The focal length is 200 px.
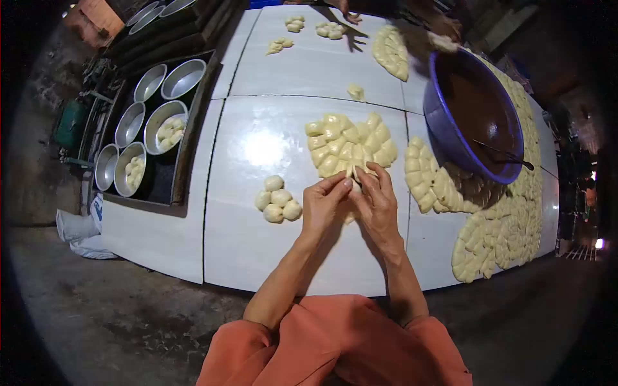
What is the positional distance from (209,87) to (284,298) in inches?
22.37

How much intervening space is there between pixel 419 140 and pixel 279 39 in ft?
1.68

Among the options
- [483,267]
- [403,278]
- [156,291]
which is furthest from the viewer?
[156,291]

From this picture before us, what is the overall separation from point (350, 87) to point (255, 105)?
0.26 metres

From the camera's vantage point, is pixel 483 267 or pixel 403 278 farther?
pixel 483 267

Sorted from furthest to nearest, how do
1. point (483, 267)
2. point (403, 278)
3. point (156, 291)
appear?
point (156, 291)
point (483, 267)
point (403, 278)

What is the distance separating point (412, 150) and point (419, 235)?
0.708 feet

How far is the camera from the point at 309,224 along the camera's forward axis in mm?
333

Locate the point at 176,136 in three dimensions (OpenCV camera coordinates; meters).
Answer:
(-0.350, -0.154, 0.420)

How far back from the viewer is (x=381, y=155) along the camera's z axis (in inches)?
17.47

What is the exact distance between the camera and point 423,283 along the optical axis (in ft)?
1.45

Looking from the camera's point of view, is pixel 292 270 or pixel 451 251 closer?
pixel 292 270

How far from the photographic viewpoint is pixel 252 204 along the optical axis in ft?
1.46

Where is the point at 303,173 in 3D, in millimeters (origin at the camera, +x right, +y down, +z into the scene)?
(-12, -48, 454)

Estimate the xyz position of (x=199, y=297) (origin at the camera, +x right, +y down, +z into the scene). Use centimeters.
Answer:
(-60.9, 57.5, 86.8)

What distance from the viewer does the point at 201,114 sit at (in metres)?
0.45

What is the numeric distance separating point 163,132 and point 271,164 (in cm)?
33.2

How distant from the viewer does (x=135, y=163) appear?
1.342ft

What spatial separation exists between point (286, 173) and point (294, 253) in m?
0.20

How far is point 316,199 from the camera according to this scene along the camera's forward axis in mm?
343

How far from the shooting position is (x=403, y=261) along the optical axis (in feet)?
1.08

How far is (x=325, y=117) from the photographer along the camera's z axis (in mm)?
459

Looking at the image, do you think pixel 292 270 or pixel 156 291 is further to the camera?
pixel 156 291
